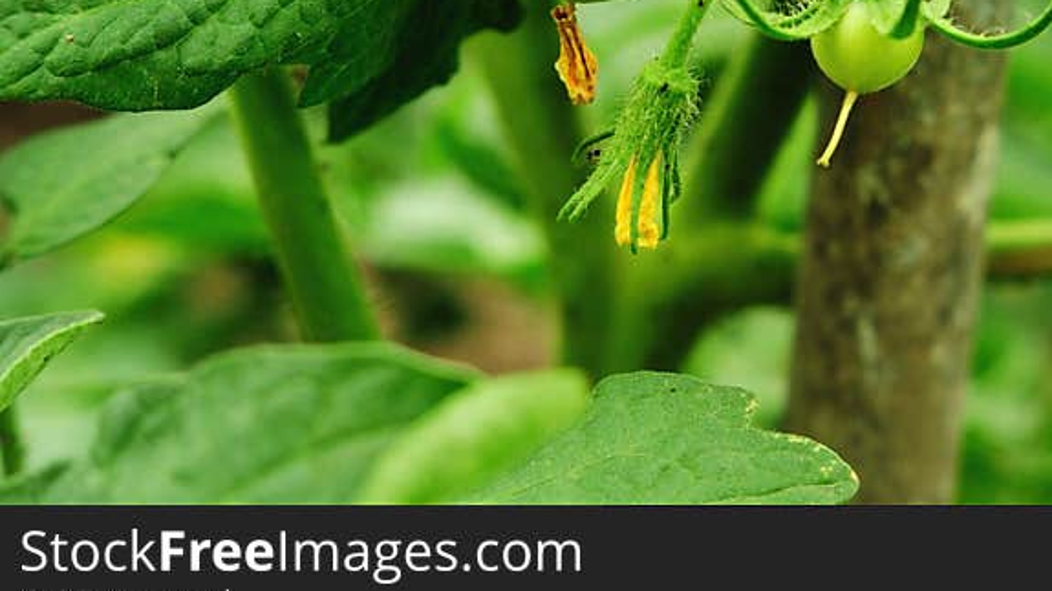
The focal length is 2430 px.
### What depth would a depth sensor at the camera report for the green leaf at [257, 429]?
13.1 in.

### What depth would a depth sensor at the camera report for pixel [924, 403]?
14.6 in.

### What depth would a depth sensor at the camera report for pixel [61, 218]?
14.1 in.

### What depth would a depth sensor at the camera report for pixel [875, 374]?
14.5 in.

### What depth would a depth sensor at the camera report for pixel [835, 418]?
14.7 in.

